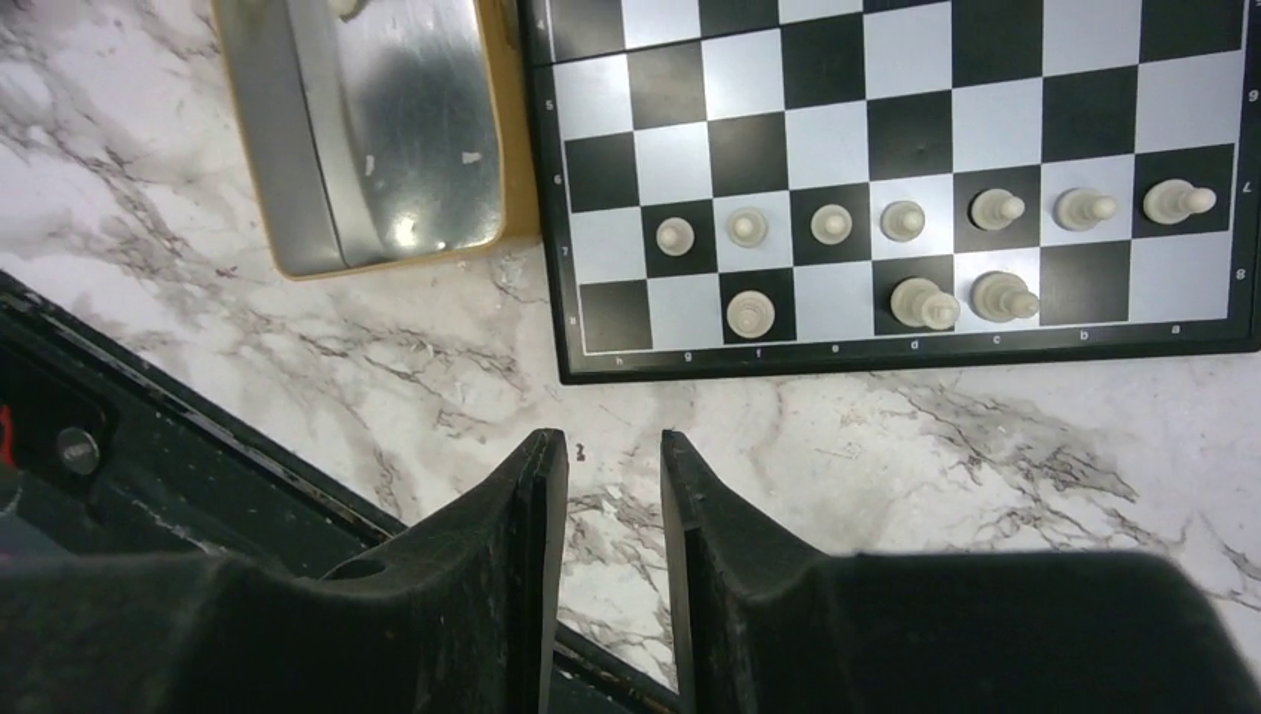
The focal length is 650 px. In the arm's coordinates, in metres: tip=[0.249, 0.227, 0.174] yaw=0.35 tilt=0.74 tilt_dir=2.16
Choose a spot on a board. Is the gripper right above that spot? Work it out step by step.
Board: at (781, 107)
Where the gripper would land: (691, 353)
Error right in the picture ≈ 0.036 m
Error up in the picture ≈ 0.102 m
Picture right, in the arm's axes = (cos(yaw), sin(yaw)) = (cos(0.35), sin(0.35)) = (0.939, 0.343)
Picture up, in the arm's axes = (-sin(yaw), cos(yaw)) = (-0.343, 0.939)
Move = error right × picture right + error up × picture up = 0.036 × (0.939, 0.343) + 0.102 × (-0.343, 0.939) = (-0.001, 0.108) m
Goal = tip + move = (0.249, 0.227) + (-0.001, 0.108) = (0.248, 0.335) m
Distance to move = √((-0.001)² + 0.108²) = 0.108 m
Lined up (within 0.02 m)? 0.108 ≥ 0.02, so no
